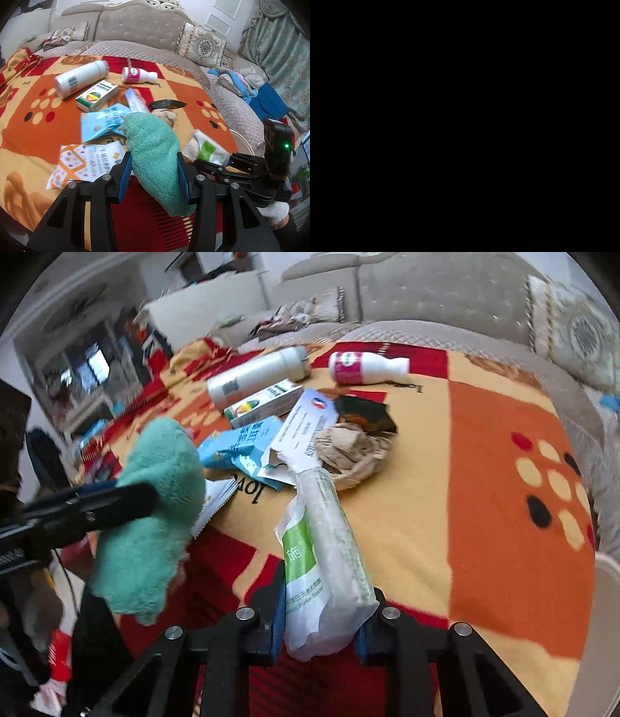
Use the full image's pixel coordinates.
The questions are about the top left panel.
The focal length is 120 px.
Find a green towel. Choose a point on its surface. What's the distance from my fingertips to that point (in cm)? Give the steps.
Where the fingertips would meet: pixel (153, 157), depth ≈ 13.1 cm
Green towel: pixel (155, 153), depth ≈ 10.3 cm
Forward = object depth - fingertip depth = 10.3 - 13.1 = -2.8 cm
Right of the fingertips ≈ 0.2 cm
Down from the fingertips ≈ -1.1 cm
Total distance = √(forward² + right² + down²) = √((-2.8)² + 0.2² + (-1.1)²) = 3.0 cm
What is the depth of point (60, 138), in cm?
17.8
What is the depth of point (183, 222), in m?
0.143
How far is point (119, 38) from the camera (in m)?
1.165
